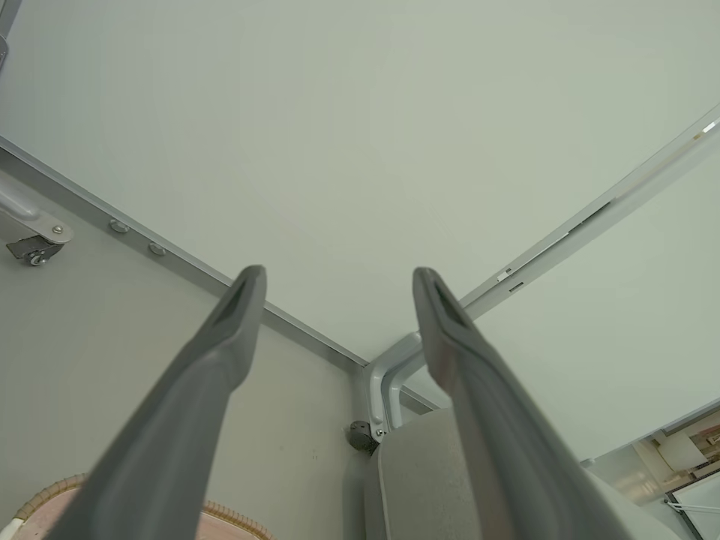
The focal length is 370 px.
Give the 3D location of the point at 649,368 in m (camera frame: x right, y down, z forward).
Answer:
(0.775, 0.264, 1.037)

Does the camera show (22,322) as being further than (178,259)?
No

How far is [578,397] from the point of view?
108.7 centimetres

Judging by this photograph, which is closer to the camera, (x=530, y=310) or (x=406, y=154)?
(x=406, y=154)

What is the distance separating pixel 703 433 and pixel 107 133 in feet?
18.196

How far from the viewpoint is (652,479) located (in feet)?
10.613

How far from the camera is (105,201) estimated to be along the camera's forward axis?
0.609 metres

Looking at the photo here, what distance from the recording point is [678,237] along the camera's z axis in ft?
2.568

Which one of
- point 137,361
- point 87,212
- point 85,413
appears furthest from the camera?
point 87,212

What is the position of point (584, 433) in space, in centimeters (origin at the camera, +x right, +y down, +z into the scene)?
(70.1, 51.0, 120.7)

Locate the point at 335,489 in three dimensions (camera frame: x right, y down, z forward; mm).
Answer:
(-45, 414, 699)

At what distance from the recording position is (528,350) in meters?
0.951

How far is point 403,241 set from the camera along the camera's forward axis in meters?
0.732

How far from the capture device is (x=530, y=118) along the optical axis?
61.7 centimetres

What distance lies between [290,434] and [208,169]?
1.667 feet

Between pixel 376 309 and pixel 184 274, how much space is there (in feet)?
1.385

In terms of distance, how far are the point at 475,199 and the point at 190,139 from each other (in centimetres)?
50.6

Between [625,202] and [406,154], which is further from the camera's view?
[625,202]

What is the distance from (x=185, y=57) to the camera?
496 mm

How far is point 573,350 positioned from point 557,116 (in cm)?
60.5

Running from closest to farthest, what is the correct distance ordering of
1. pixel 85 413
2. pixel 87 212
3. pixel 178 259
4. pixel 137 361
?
pixel 85 413 → pixel 137 361 → pixel 87 212 → pixel 178 259

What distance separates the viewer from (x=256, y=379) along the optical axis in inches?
28.35

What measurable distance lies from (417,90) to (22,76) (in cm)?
59.1
